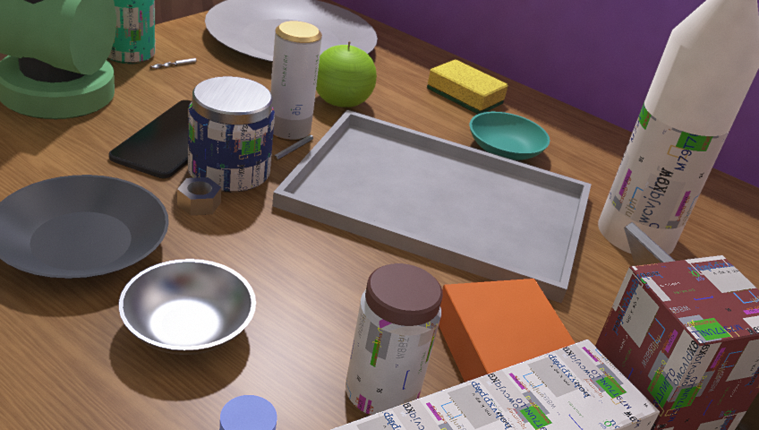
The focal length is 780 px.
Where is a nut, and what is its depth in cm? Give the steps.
Position in the image: (199, 196)
Opposite edges: (177, 196), (220, 196)
Size in pixels = 220 − 177 = 43 px
Real size ≈ 4.3 cm
Distance from the camera = focal length × real size ÷ size in pixels = 780 × 4.3 ÷ 43 = 78.0 cm
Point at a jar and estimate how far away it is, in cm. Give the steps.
Position in the image: (231, 133)
Opposite edges: (231, 77), (231, 192)
Size in pixels = 192 − 77 = 115 px
Real size ≈ 12.3 cm
Distance from the camera = focal length × real size ÷ size in pixels = 780 × 12.3 ÷ 115 = 83.4 cm
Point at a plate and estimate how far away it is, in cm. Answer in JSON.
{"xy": [262, 18], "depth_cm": 122.4}
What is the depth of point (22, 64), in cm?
89.7
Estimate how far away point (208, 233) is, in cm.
77.6
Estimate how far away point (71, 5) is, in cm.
84.5
